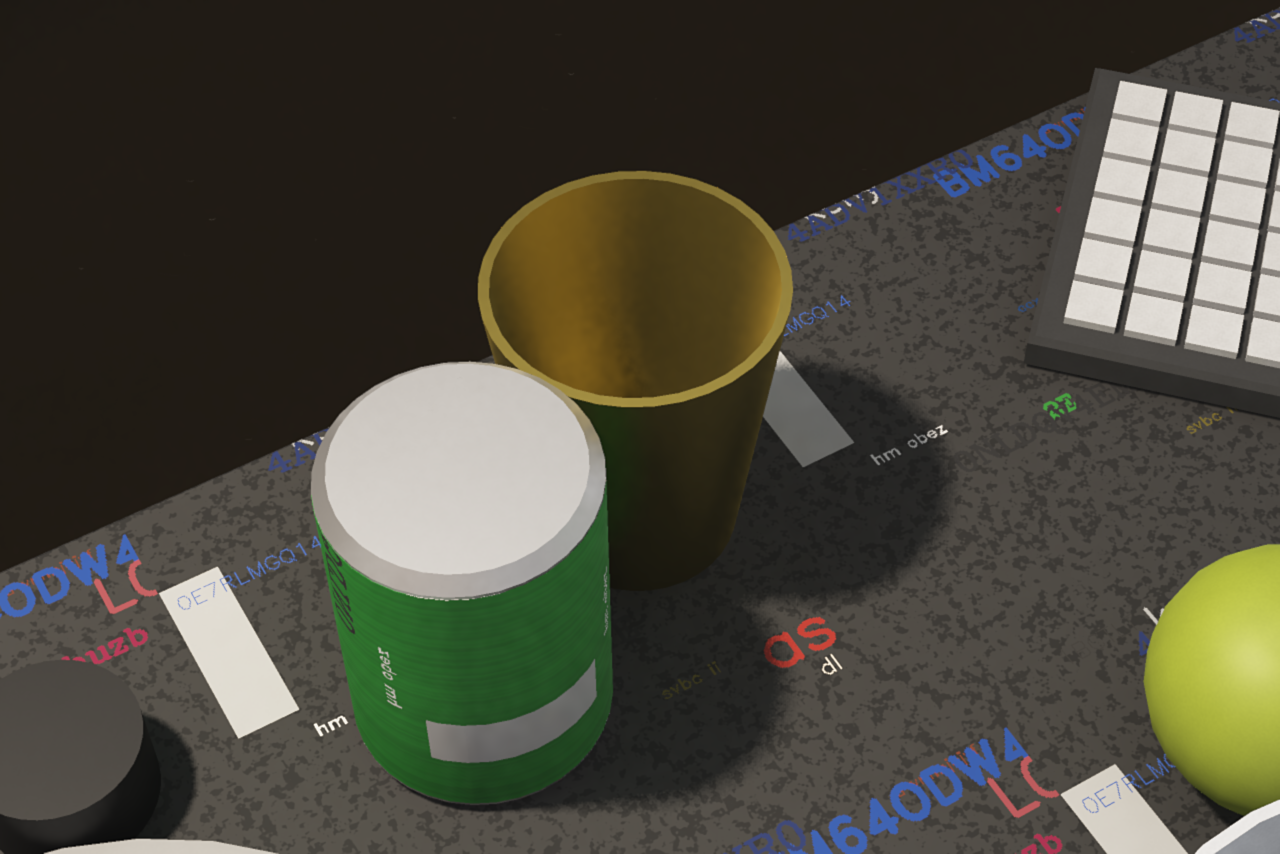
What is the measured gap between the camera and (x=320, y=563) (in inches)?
27.46

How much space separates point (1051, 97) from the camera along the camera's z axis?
1.113 m

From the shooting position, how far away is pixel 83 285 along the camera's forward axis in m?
0.867

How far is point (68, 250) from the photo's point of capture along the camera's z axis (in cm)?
85.1

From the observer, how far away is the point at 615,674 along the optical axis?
0.673 m

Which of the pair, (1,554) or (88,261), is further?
(1,554)

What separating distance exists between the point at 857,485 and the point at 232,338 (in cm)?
32.0

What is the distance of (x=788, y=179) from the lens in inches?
41.33

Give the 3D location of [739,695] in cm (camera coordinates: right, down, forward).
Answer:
(2.9, 7.7, 66.8)

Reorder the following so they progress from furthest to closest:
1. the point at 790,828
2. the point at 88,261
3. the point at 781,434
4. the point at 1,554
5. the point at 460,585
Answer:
the point at 1,554 → the point at 88,261 → the point at 781,434 → the point at 790,828 → the point at 460,585

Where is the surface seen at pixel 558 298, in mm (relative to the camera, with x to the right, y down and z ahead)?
(-24, -37, 672)

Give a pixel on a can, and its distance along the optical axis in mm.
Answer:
[469, 578], 562 mm

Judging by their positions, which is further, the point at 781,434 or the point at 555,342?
the point at 781,434

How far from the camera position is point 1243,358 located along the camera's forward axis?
72.6 centimetres

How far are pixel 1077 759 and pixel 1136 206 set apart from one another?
0.661ft

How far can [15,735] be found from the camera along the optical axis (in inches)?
24.73

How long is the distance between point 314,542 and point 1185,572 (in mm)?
261

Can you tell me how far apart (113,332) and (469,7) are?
0.185 metres
